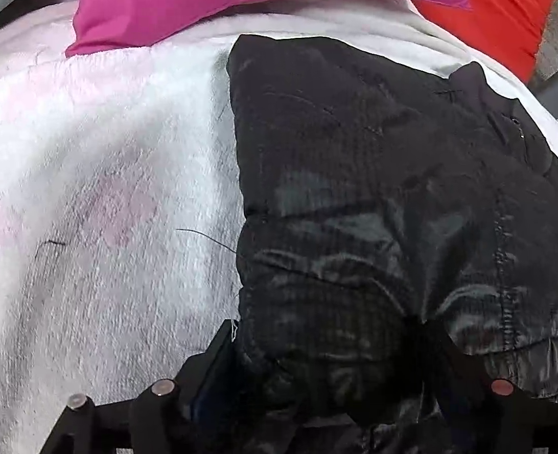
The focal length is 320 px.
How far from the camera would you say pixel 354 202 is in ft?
0.407

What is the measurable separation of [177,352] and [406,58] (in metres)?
0.322

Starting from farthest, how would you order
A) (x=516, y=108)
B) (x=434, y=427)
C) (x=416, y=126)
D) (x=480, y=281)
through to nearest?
(x=516, y=108)
(x=416, y=126)
(x=480, y=281)
(x=434, y=427)

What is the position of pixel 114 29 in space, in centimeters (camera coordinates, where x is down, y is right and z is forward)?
(-13.5, -12.0, 16.4)

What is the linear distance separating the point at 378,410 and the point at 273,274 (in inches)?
2.51

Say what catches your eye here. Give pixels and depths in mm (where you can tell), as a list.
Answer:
- white fluffy bedspread (74, 200): 124 mm
- black quilted jacket (380, 180)

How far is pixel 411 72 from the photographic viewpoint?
0.747 ft

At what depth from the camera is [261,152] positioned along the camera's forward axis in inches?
5.33

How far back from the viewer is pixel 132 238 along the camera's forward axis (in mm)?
124

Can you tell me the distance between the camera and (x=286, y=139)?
138 mm

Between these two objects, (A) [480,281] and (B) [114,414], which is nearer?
(B) [114,414]

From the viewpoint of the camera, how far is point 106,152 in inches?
5.46

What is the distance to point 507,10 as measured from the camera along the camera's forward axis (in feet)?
1.378

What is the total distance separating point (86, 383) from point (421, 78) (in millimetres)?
300

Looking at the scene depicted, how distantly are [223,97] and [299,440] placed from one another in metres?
0.177

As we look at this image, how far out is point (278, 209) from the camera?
0.123 meters

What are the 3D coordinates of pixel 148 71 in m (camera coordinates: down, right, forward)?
(-0.098, -0.086, 0.170)

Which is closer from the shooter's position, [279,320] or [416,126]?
[279,320]
